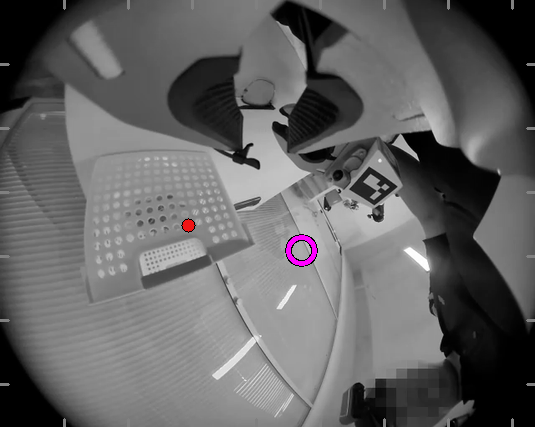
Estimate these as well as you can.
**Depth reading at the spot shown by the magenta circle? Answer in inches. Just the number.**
52.4

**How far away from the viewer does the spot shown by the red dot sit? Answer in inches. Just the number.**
6.2

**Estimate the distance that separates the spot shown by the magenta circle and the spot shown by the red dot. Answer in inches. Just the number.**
52.1

